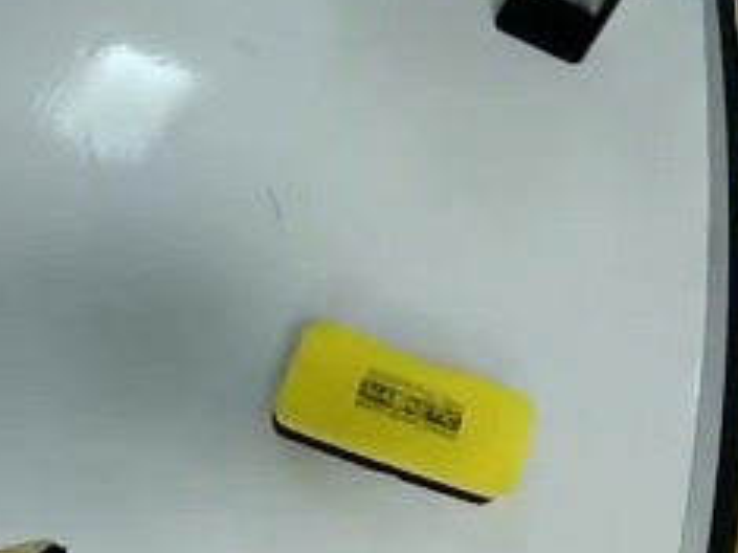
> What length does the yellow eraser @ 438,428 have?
0.110 meters
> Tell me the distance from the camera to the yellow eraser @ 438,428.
0.281 meters
